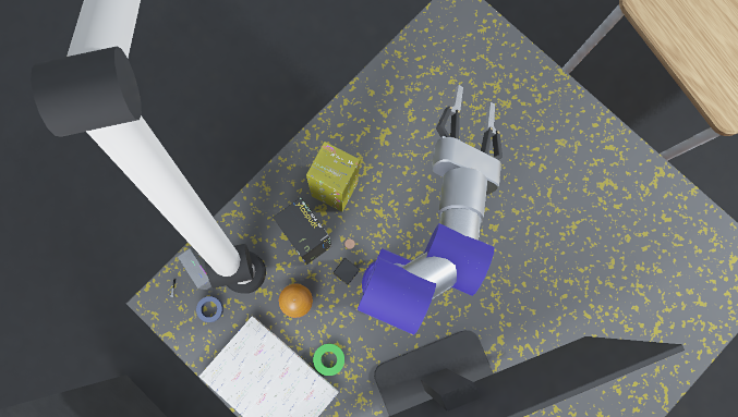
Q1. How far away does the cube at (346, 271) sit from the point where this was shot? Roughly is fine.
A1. 1.3 metres

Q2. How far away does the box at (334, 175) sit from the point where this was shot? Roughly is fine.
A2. 1.1 metres

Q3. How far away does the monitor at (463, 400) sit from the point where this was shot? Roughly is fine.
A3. 1.0 metres

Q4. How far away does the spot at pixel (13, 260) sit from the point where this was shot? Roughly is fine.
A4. 1.9 metres

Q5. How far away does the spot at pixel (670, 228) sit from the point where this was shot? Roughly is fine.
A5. 1.3 metres

